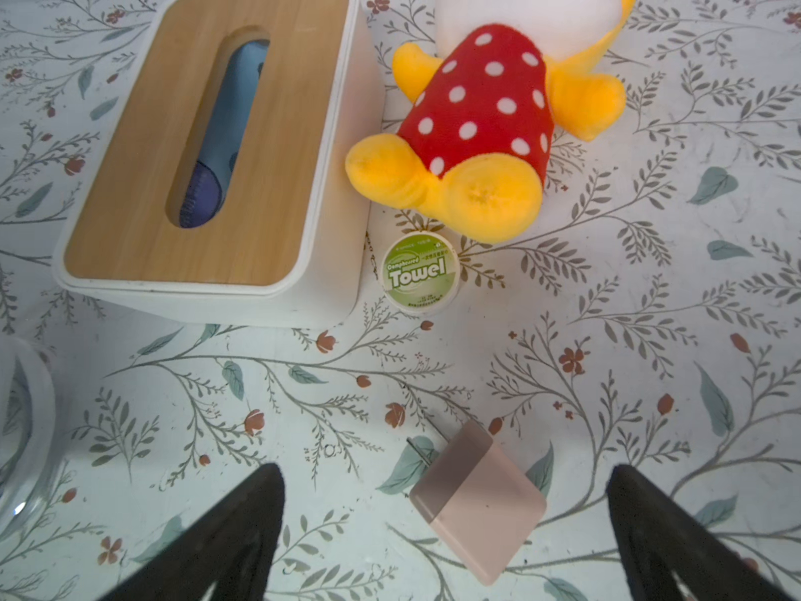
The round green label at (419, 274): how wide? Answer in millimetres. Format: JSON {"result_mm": 41}
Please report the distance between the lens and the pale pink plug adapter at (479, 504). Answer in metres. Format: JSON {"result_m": 0.141}
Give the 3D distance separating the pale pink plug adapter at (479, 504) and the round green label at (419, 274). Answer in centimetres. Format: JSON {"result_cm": 10.9}
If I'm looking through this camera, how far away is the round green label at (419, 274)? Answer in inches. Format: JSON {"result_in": 7.4}
